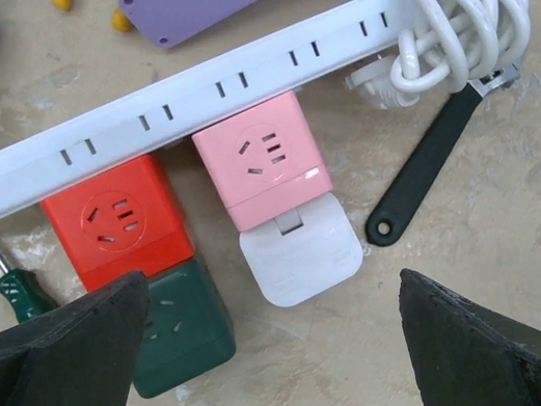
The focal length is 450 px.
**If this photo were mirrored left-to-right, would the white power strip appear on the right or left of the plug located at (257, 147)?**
Right

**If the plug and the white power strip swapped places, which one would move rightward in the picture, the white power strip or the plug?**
The white power strip

